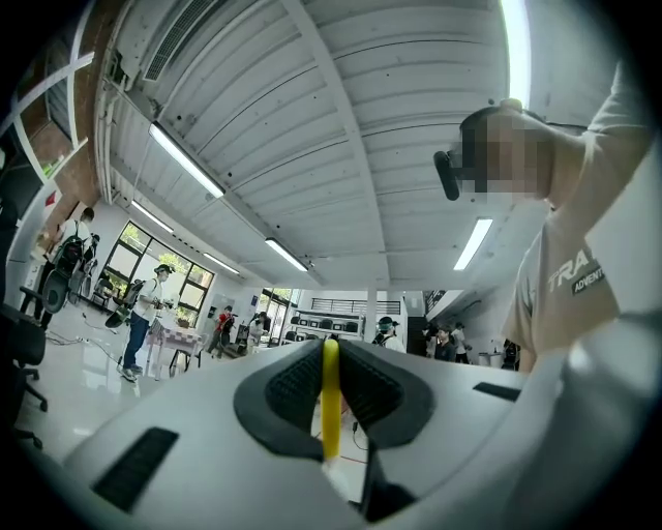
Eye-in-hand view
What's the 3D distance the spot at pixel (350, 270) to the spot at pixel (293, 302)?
Around 3.04 m
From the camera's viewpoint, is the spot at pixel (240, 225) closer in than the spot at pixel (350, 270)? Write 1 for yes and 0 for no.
1
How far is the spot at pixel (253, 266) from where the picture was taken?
Around 4.46 m
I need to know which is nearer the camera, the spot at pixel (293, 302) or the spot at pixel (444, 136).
The spot at pixel (444, 136)
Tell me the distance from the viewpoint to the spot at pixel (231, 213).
Around 2.50 m
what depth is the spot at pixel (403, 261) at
Around 3.06 m
